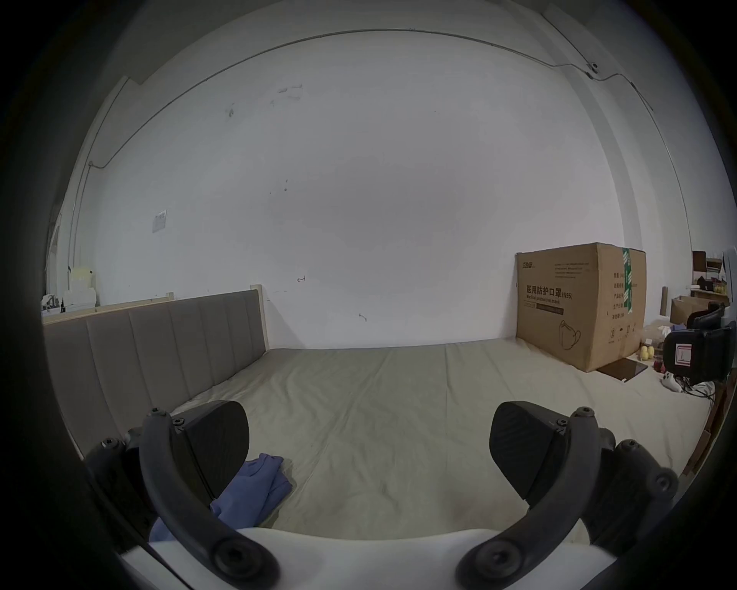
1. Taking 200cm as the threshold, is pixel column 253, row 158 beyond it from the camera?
no
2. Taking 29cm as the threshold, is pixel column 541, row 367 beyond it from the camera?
yes
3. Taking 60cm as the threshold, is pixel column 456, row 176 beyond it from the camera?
yes
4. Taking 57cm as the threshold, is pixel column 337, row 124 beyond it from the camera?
yes
